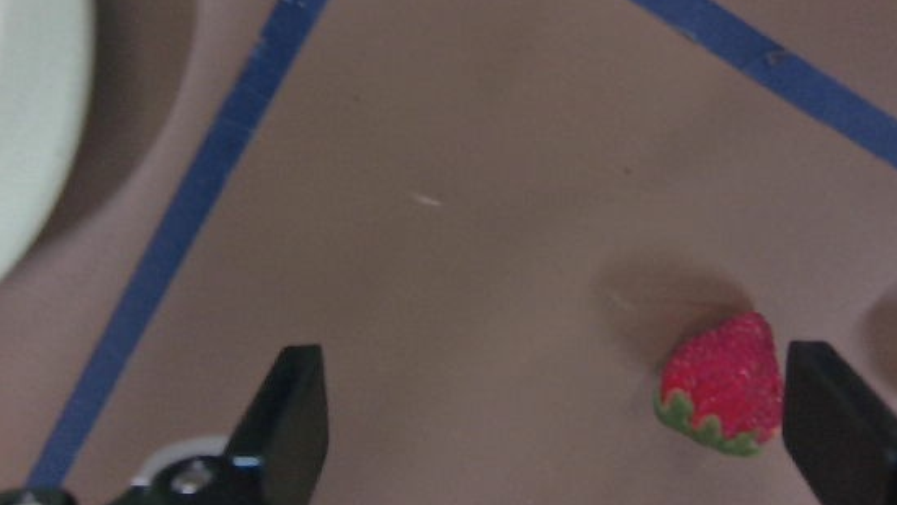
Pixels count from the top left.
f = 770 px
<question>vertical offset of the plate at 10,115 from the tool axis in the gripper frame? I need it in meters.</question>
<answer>0.049 up</answer>
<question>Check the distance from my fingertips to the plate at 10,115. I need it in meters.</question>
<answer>0.134</answer>
